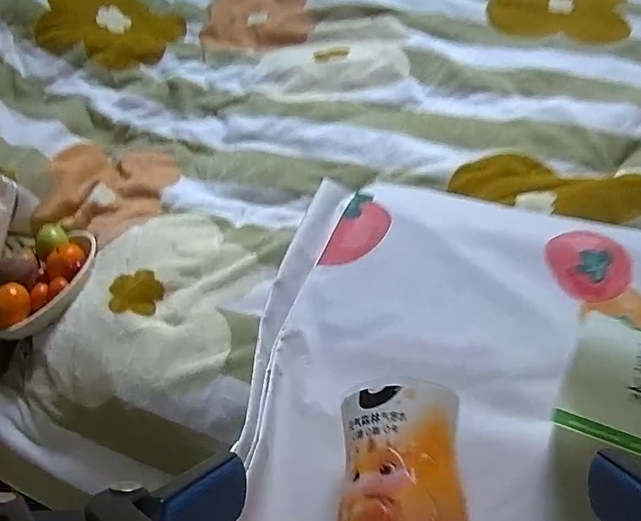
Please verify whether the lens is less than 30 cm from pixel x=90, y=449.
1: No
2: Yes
1
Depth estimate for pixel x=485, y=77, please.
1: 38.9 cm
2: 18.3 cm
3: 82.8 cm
3
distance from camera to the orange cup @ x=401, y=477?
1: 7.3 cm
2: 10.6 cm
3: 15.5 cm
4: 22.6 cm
4
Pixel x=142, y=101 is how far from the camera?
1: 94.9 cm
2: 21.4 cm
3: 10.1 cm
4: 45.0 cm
1
